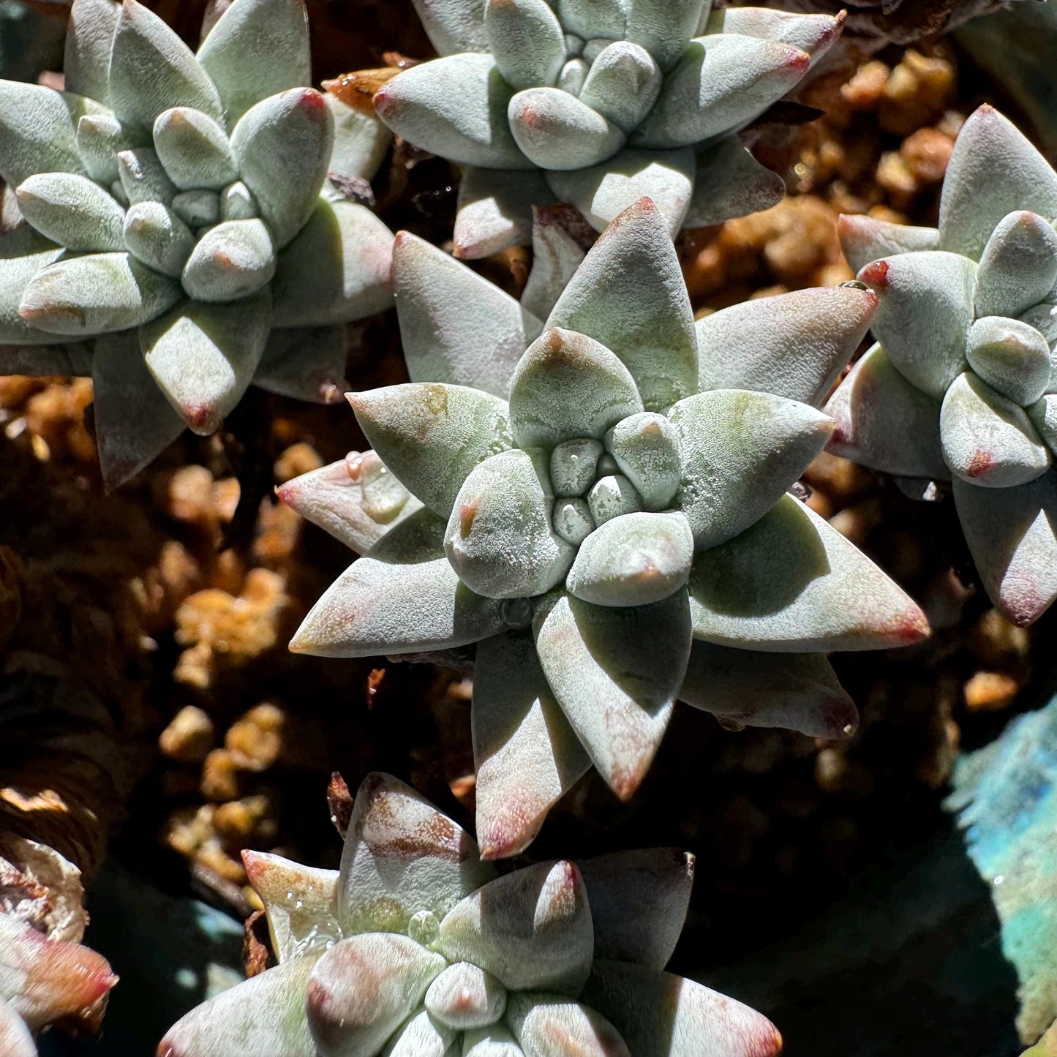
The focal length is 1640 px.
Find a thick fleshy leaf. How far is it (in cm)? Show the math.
Pixel: (797, 591)
Edge pixels: (691, 572), (924, 614)
Apparent size = √((924 - 691)² + (614 - 572)²) = 237 px
Physical size ≈ 1.9 cm
Distance = focal length × physical size / apparent size = 1640 × 1.9 / 237 = 13.1 cm
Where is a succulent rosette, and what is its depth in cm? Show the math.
Pixel: (603, 516)
Edge pixels: (354, 405), (919, 638)
Apparent size = √((919 - 354)² + (638 - 405)²) = 611 px
Physical size ≈ 4.9 cm
Distance = focal length × physical size / apparent size = 1640 × 4.9 / 611 = 13.2 cm
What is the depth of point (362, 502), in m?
0.145
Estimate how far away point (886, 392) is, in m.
0.149
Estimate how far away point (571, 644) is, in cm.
12.8
